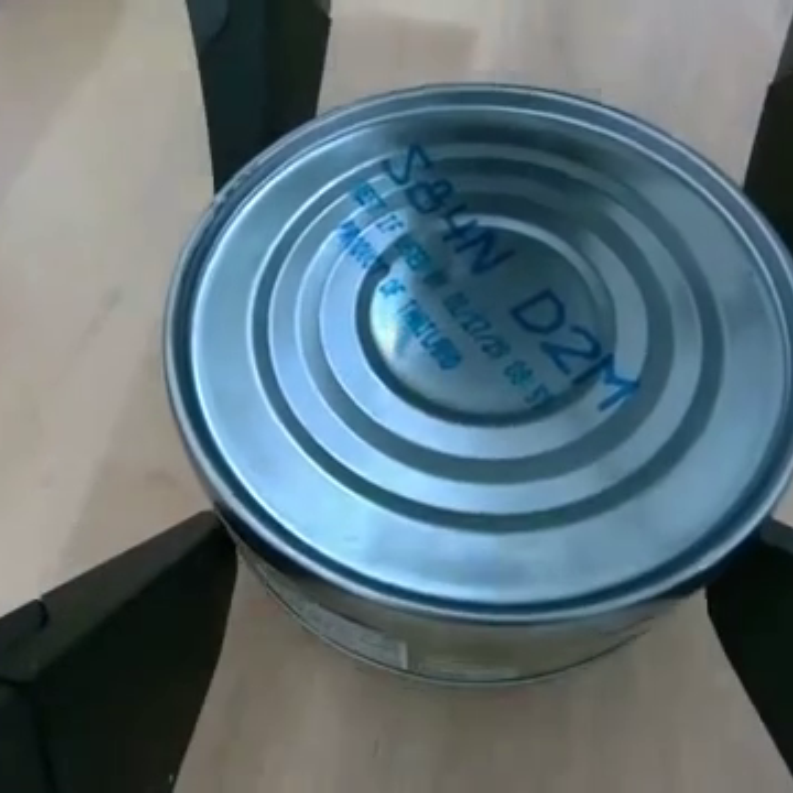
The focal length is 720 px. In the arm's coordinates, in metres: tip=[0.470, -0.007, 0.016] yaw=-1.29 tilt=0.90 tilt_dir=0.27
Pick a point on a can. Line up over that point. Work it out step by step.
Can: at (490, 377)
Going straight down, the gripper lands at: (462, 528)
Error right in the image ≈ 0.000 m
Error up in the image ≈ 0.005 m
Image right, in the arm's axes = (cos(yaw), sin(yaw)) = (cos(-1.29), sin(-1.29)) = (0.277, -0.961)
Image up, in the arm's axes = (-sin(yaw), cos(yaw)) = (0.961, 0.277)
Move = error right × image right + error up × image up = 0.000 × (0.277, -0.961) + 0.005 × (0.961, 0.277) = (0.005, 0.001) m
Goal = tip + move = (0.470, -0.007) + (0.005, 0.001) = (0.475, -0.006) m
Length of the move = √(0.005² + 0.001²) = 0.005 m
Lined up before moving (within 0.02 m)? 0.005 < 0.02, so yes
